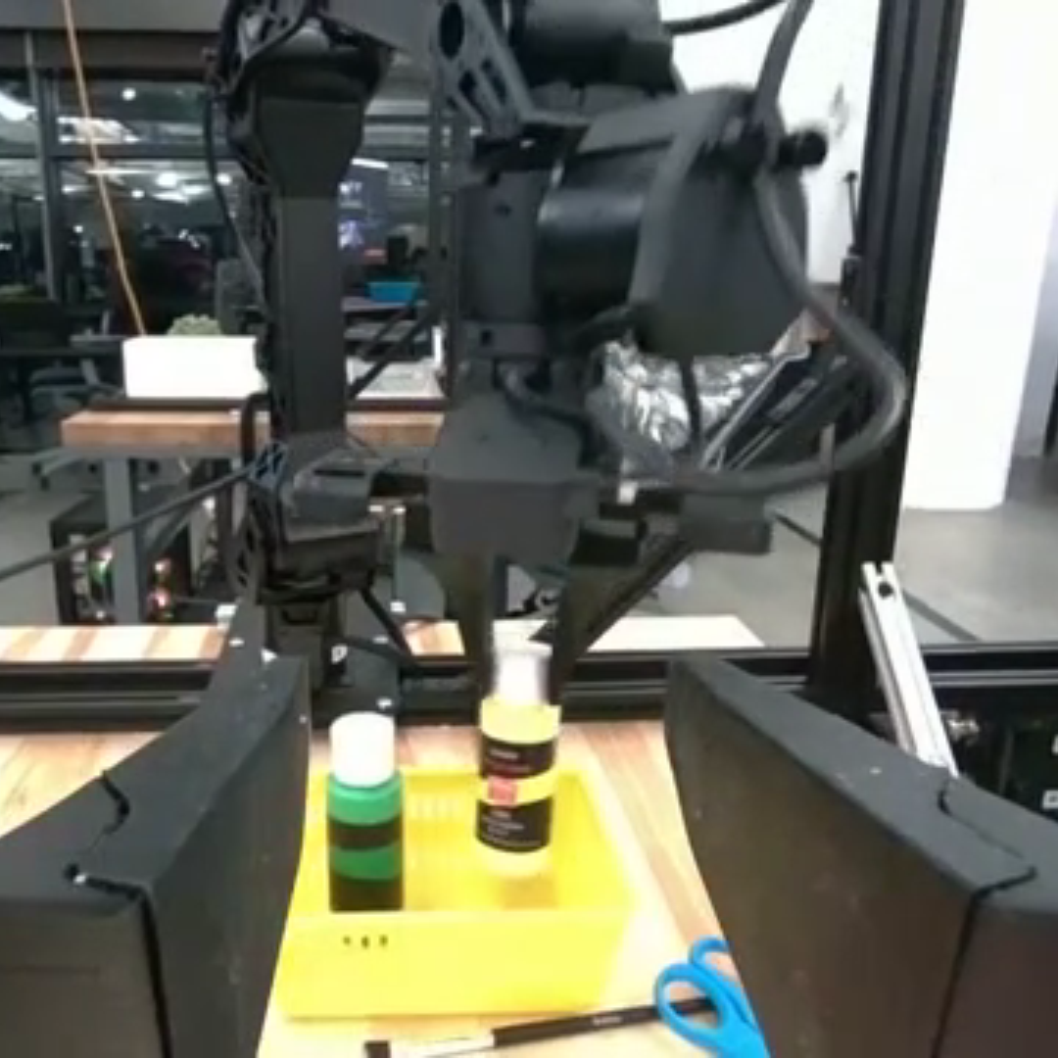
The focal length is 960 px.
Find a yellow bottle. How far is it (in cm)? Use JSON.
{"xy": [518, 721], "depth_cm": 39.9}
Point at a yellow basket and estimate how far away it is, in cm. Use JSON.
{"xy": [501, 944], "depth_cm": 36.4}
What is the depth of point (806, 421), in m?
0.575
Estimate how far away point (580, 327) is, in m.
0.329
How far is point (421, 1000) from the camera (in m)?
0.376
